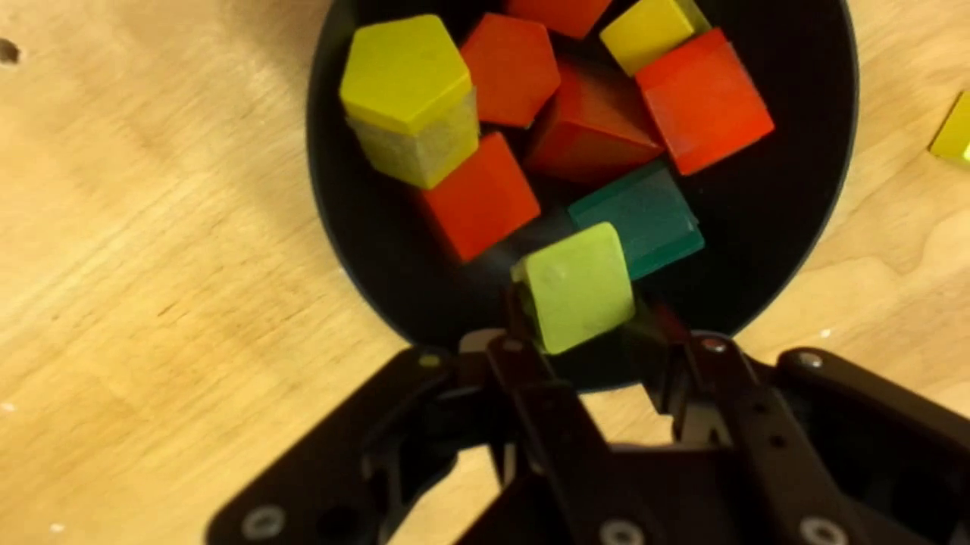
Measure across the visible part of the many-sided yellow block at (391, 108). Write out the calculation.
Actual span ~ 4.0 cm
Endpoints: (346, 121), (473, 87)
Span in the image = sqrt((473 - 346)**2 + (121 - 87)**2) = 131 px
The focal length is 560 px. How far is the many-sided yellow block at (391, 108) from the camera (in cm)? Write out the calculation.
Distance = focal length * actual span / span in the image = 560 * 4.0 / 131 = 17.1 cm
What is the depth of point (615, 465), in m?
0.080
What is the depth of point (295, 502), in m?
0.081
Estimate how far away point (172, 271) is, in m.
0.241
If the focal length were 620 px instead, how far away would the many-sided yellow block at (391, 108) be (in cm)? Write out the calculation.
Distance = focal length * actual span / span in the image = 620 * 4.0 / 131 = 18.9 cm
